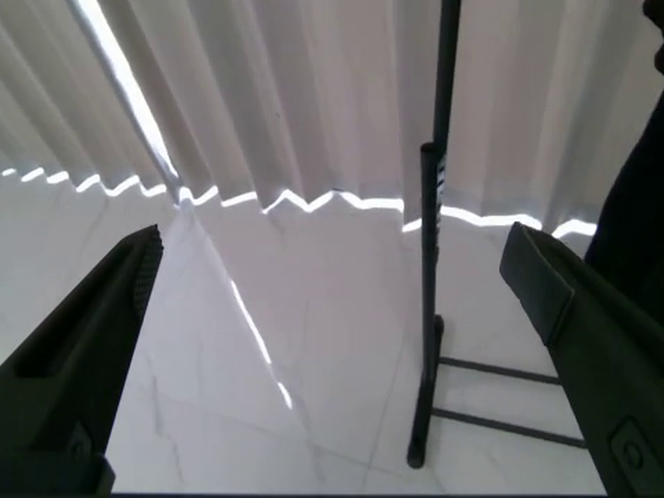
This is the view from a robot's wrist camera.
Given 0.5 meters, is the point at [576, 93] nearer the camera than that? No.
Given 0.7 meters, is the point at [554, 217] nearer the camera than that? No.
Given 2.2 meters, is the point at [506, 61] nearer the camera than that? Yes.
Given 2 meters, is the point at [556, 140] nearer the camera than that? Yes.
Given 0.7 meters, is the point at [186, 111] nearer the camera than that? No.
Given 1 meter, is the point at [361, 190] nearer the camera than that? No.
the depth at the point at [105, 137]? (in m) I'd say 1.68 meters.
